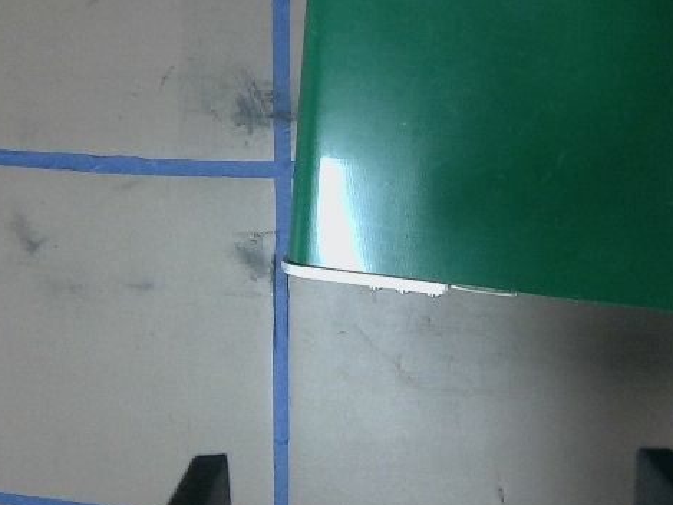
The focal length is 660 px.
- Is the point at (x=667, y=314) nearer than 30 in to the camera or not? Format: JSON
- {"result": true}
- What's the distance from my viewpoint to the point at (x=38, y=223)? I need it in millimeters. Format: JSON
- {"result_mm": 428}
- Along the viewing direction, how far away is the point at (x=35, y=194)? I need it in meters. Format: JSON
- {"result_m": 0.424}
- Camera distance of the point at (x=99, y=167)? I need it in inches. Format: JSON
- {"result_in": 16.2}
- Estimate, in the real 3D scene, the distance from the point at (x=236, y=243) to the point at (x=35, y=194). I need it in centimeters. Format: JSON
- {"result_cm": 13.2}
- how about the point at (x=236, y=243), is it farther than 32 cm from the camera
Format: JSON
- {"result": true}
